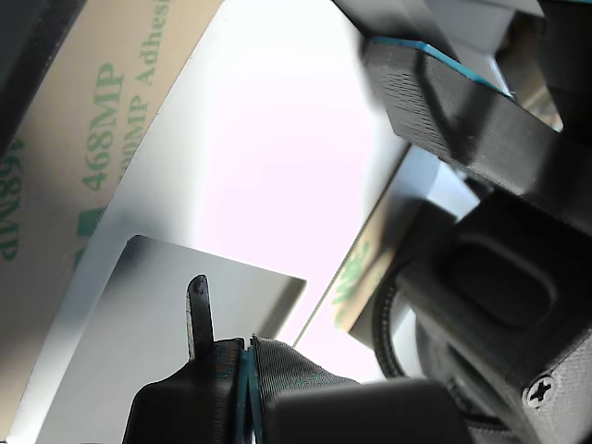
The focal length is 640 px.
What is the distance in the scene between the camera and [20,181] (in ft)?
0.304

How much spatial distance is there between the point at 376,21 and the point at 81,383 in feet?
0.351

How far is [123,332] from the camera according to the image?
13.6cm

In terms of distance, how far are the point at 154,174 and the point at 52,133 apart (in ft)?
0.093

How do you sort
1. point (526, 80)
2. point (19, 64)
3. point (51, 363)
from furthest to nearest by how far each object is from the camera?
point (526, 80), point (51, 363), point (19, 64)

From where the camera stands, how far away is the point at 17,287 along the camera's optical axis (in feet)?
0.335

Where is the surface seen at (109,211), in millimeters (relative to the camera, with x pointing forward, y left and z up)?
(114, 37, 5)

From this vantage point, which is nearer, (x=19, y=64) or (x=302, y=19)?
(x=19, y=64)

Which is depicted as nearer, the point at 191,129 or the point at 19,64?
the point at 19,64

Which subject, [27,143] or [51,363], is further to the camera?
[51,363]

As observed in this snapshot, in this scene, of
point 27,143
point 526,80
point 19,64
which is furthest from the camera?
point 526,80

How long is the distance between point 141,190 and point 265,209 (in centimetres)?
4.2

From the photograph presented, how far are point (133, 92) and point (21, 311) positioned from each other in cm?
4.5

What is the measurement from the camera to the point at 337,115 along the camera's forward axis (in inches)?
6.22

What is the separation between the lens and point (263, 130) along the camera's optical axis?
0.457ft

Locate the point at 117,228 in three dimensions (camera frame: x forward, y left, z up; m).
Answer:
(0.118, 0.036, 0.001)

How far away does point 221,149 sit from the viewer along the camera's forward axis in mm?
132

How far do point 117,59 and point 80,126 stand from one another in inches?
0.49

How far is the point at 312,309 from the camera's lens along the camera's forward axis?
7.96 inches

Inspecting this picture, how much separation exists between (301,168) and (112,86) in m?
0.067

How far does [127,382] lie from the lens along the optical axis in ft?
0.479

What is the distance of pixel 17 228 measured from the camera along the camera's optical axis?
0.316 feet

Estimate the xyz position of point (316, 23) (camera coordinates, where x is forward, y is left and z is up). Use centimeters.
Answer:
(13.4, -0.2, 4.7)
